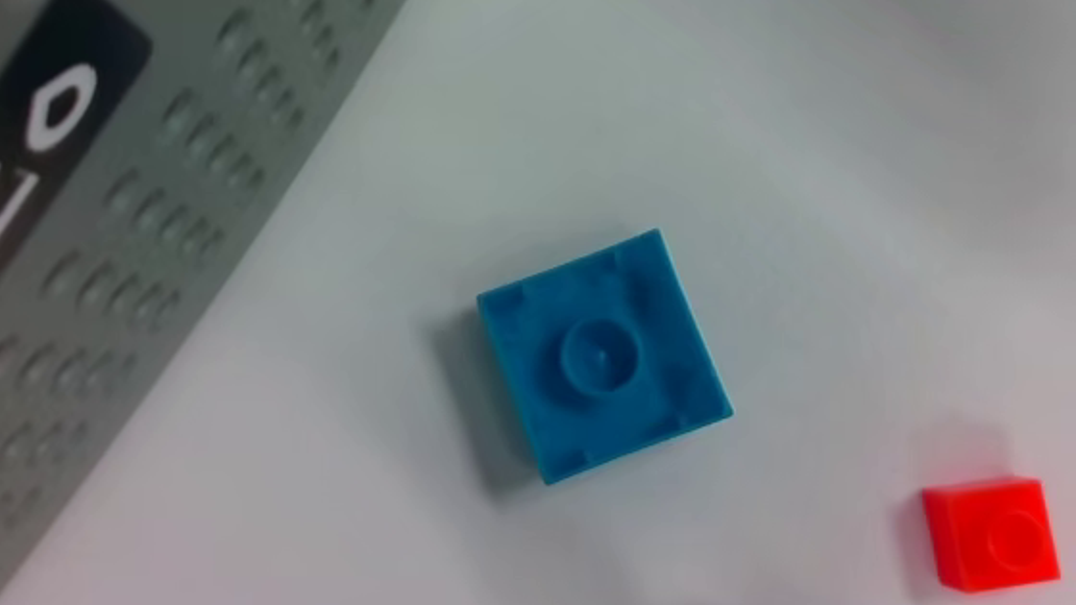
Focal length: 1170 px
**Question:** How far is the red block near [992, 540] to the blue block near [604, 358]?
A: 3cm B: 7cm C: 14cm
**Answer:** B: 7cm

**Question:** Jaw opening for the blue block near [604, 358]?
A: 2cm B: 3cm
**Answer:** B: 3cm

